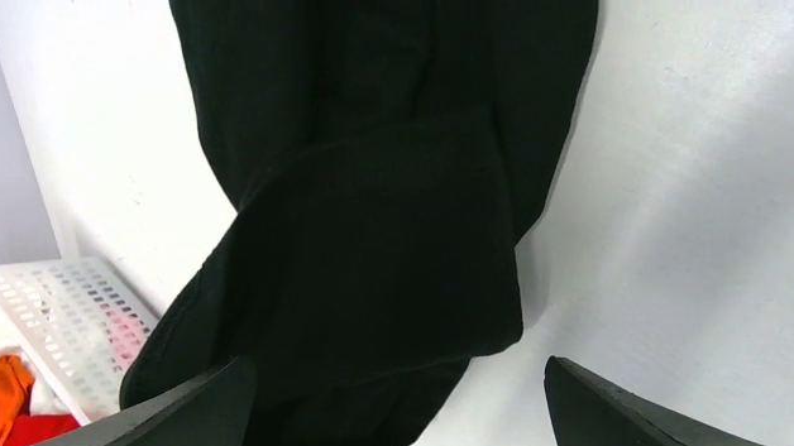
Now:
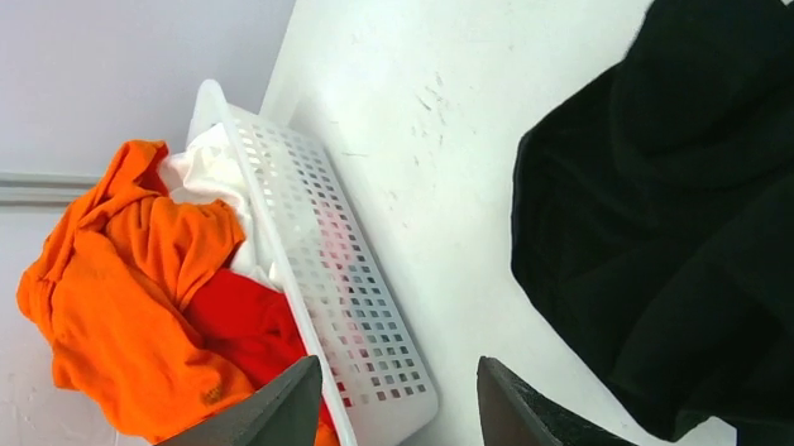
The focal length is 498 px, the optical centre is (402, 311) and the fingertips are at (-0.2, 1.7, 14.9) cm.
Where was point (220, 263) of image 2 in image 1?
[16, 412]
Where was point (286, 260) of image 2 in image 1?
[61, 388]
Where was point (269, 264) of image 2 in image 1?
[57, 394]
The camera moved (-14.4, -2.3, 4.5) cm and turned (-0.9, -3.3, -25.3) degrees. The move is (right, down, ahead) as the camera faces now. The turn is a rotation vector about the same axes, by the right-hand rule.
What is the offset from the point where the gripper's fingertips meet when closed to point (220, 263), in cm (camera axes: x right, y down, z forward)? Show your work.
Match in image 1: (16, 412)
Lens distortion: small
Corrected for the turn = (16, 412) rotated by (0.9, 3.3, 25.3) degrees = (55, 239)
Shift in x = 55 - 220 = -165 px
Pixels from centre = 55 - 402 = -347 px
Depth = (focal length * move right - pixels from centre * move ahead) / shift = (498 * (-14.4) - (-347) * 4.5) / (-165) = (-7171.2 - (-1561.5)) / (-165) = -5609.7 / (-165) = 34.0 cm
Right of the camera = (x - centre x) * depth / focal length = (220 - 402) * 34.0 / 498 = -12.4 cm
Down from the camera = (y - centre y) * depth / focal length = (263 - 311) * 34.0 / 498 = -3.3 cm
Offset = (right, down, depth) - fingertips = (-12.4, -3.3, 34.0) - (-0.2, 1.7, 14.9) = (-12.2, -5.0, 19.1) cm
Between the fingers? no
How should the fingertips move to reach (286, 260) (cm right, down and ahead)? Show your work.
Match in image 1: (61, 388)
Lens distortion: small
Corrected for the turn = (61, 388) rotated by (0.9, 3.3, 25.3) degrees = (102, 236)
Shift in x = 102 - 286 = -184 px
Pixels from centre = 102 - 402 = -300 px
Depth = (focal length * move right - pixels from centre * move ahead) / shift = (498 * (-14.4) - (-300) * 4.5) / (-184) = (-7171.2 - (-1350)) / (-184) = -5821.2 / (-184) = 31.6 cm
Right of the camera = (x - centre x) * depth / focal length = (286 - 402) * 31.6 / 498 = -7.4 cm
Down from the camera = (y - centre y) * depth / focal length = (260 - 311) * 31.6 / 498 = -3.2 cm
Offset = (right, down, depth) - fingertips = (-7.4, -3.2, 31.6) - (-0.2, 1.7, 14.9) = (-7.2, -4.9, 16.7) cm
Between the fingers? no
